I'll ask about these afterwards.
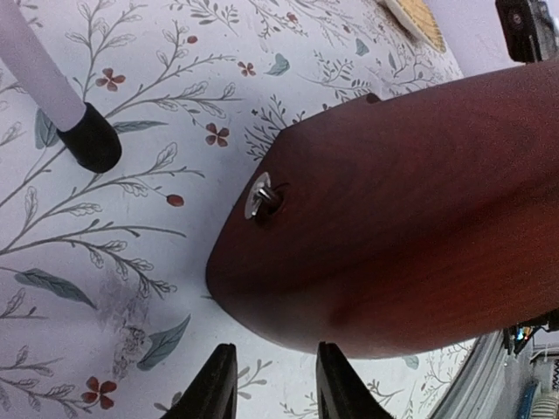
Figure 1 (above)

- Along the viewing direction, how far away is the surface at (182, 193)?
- About 5.2 inches.
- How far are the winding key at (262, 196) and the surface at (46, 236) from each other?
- About 3.5 inches.
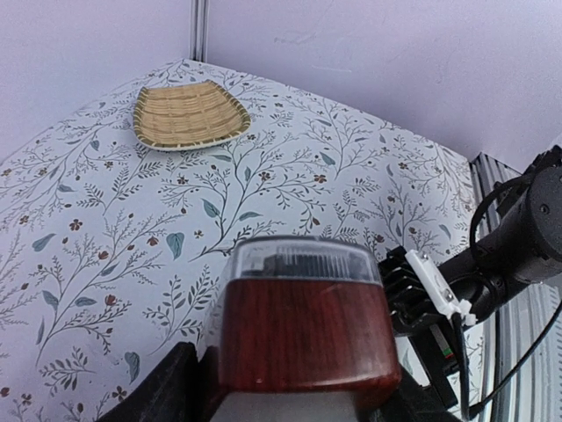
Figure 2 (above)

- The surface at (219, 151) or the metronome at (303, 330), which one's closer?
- The metronome at (303, 330).
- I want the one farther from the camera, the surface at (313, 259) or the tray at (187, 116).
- The tray at (187, 116).
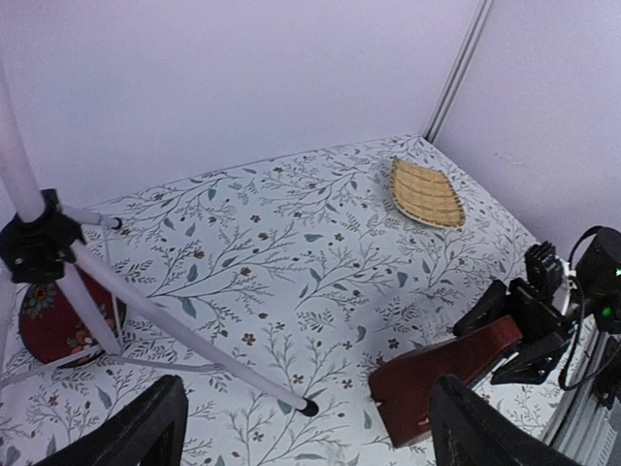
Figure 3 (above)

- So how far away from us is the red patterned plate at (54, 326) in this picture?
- About 12.8 inches.
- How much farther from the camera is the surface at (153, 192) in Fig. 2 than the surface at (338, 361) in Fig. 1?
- 10.2 inches.
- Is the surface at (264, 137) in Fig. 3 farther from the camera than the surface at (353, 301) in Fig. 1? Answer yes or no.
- Yes.
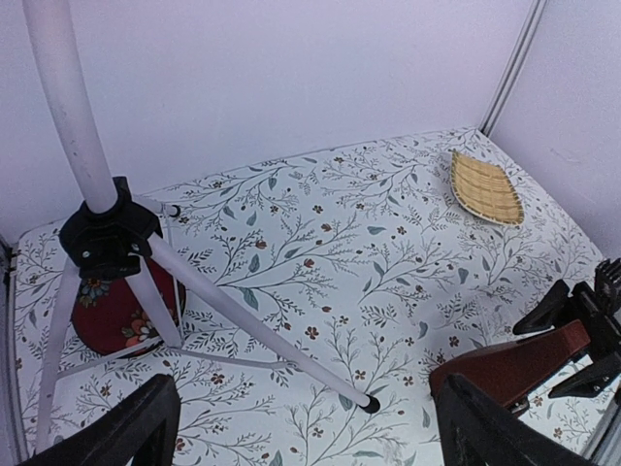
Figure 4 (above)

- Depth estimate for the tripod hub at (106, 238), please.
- About 6.2 inches.
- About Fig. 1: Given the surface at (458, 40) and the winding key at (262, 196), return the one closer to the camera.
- The winding key at (262, 196).
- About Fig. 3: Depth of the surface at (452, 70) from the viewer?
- About 30.9 inches.
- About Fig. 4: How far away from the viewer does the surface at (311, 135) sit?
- About 23.9 inches.
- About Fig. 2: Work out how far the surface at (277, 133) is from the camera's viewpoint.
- About 18.4 inches.
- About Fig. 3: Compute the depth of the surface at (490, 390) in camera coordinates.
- About 15.7 inches.
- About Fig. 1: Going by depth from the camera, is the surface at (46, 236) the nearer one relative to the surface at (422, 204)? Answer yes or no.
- No.
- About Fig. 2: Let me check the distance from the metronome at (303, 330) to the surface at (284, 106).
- About 20.5 inches.
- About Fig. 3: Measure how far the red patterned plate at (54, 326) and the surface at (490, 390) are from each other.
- About 24.1 inches.
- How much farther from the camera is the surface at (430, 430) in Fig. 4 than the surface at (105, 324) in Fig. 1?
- 8.9 inches.
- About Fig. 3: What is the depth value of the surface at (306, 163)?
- About 26.7 inches.
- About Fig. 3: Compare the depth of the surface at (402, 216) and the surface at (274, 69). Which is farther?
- The surface at (402, 216).
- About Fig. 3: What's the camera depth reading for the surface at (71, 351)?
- About 12.3 inches.
